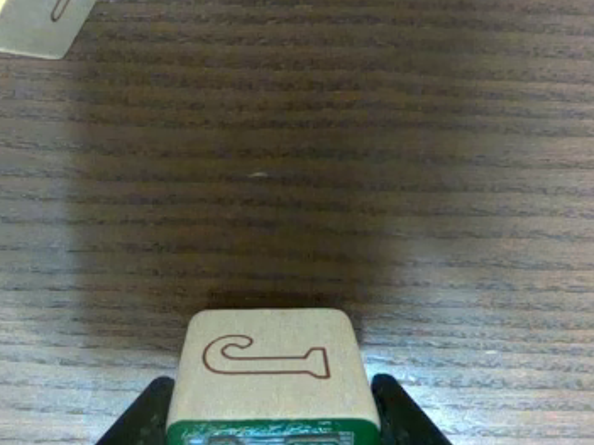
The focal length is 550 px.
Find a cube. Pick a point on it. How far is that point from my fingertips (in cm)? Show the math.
Where the fingertips would meet: at (257, 410), depth ≈ 9.5 cm
Cube: at (271, 408), depth ≈ 7.5 cm
Forward = object depth - fingertip depth = 7.5 - 9.5 = -2.0 cm
Right of the fingertips ≈ 0.2 cm
Down from the fingertips ≈ -0.7 cm
Distance = sqrt(forward^2 + right^2 + down^2) = sqrt((-2.0)^2 + 0.2^2 + (-0.7)^2) = 2.1 cm
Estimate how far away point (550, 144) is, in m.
0.10
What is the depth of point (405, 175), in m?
0.10
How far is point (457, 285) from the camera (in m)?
0.11
